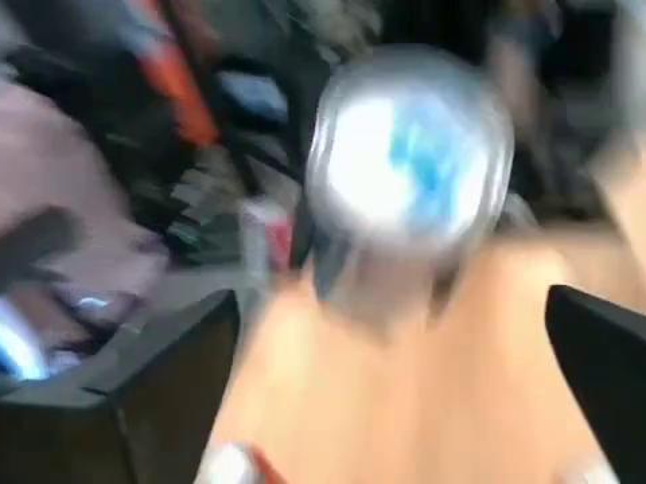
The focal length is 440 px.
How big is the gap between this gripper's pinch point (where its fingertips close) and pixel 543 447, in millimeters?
434

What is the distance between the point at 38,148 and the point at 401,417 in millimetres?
2379

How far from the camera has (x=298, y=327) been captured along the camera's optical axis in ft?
2.266

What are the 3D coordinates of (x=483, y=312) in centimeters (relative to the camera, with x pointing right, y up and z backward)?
(22.3, -9.8, -59.3)

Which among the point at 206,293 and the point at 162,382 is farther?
the point at 206,293

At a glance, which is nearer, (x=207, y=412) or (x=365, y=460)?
(x=207, y=412)

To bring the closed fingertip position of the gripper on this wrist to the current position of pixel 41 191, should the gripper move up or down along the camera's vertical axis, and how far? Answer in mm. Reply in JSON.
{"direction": "up", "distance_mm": 267}

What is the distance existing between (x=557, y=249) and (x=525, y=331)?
0.166 m

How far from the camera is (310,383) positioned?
0.596 m

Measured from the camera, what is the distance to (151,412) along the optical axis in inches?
2.74

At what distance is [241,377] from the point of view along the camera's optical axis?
0.649 meters

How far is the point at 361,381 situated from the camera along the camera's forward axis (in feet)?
1.880

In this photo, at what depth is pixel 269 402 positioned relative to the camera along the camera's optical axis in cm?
59.5

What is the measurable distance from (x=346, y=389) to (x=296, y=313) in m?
0.178

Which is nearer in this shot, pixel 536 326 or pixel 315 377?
pixel 536 326

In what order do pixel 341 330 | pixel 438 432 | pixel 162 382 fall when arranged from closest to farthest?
pixel 162 382 < pixel 438 432 < pixel 341 330

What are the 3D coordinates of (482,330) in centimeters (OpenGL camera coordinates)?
(21.3, -11.8, -57.2)

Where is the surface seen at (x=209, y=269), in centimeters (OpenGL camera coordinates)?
(-61.4, -15.1, -243.4)

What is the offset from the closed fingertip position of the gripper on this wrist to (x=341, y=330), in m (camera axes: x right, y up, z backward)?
(0.010, -0.113, -0.548)

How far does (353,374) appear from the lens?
0.585m

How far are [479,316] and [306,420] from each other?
0.268 metres

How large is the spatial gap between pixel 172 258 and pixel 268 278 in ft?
6.629

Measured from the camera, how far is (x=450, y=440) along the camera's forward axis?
0.474 m

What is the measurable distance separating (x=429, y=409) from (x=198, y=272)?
2095mm

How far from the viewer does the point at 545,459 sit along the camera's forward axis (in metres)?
0.426

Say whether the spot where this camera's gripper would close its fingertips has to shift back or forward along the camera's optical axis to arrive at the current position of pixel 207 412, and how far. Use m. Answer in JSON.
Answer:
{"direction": "back", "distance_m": 0.017}

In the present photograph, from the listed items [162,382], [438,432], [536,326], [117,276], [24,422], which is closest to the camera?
[24,422]
